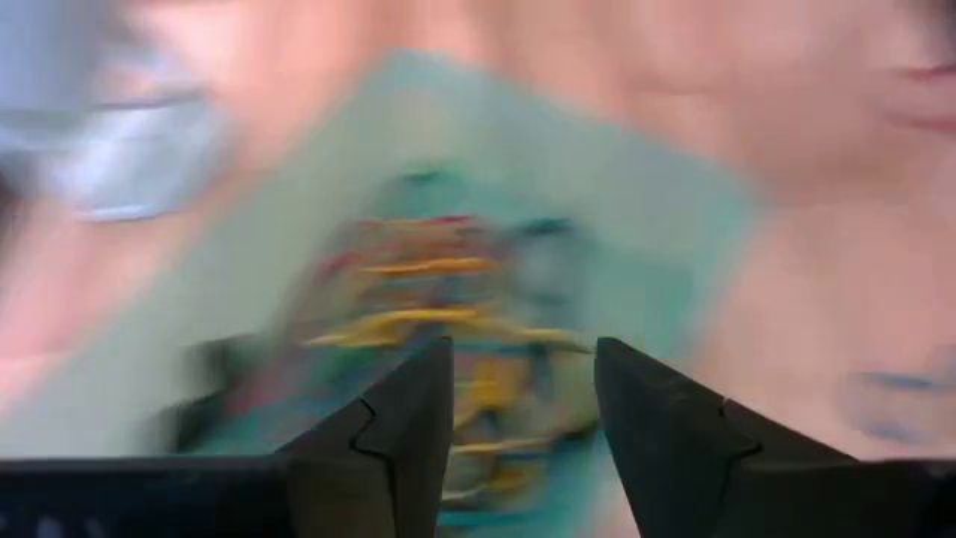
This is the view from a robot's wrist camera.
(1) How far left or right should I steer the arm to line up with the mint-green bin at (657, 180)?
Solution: Right by 8 cm.
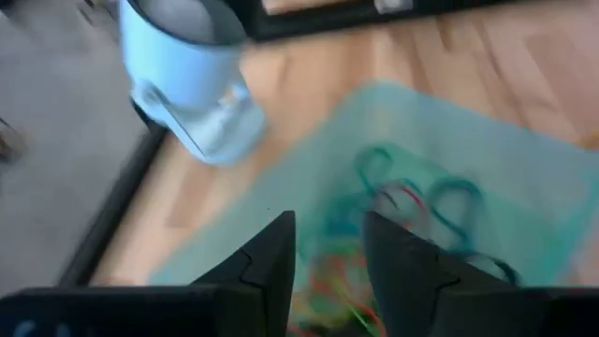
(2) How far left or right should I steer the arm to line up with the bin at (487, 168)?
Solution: Right by 15 cm.
